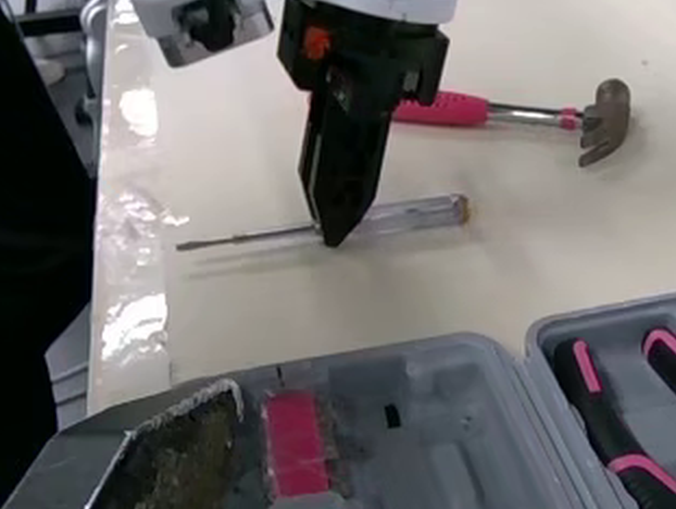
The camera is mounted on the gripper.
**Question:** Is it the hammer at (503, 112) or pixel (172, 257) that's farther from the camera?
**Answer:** The hammer at (503, 112).

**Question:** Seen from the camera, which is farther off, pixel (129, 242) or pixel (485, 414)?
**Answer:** Pixel (129, 242).

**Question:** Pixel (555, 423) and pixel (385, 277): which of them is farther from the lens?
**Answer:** Pixel (385, 277).

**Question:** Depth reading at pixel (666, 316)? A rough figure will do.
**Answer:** 11 in.

